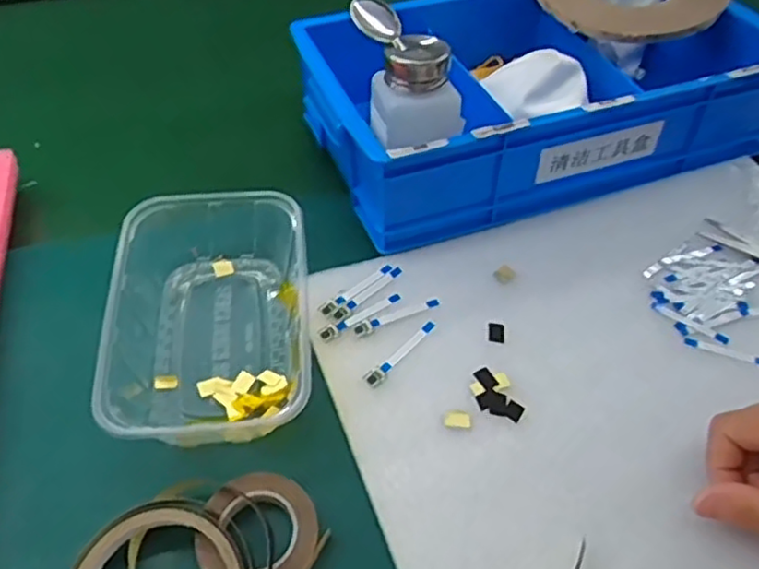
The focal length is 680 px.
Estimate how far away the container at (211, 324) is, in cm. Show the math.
Edges: (201, 193), (201, 445)
True span ≈ 15.4 cm
Apparent span = 445 - 193 = 252 px
Distance = focal length · true span / apparent span = 680 · 15.4 / 252 = 41.6 cm
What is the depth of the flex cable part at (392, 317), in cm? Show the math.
Edges: (355, 332), (439, 299)
True span ≈ 5.8 cm
Apparent span = √((439 - 355)² + (332 - 299)²) = 90 px
Distance = focal length · true span / apparent span = 680 · 5.8 / 90 = 43.8 cm
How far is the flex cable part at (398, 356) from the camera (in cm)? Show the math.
Edges: (366, 383), (436, 323)
True span ≈ 5.7 cm
Apparent span = √((436 - 366)² + (383 - 323)²) = 92 px
Distance = focal length · true span / apparent span = 680 · 5.7 / 92 = 42.1 cm
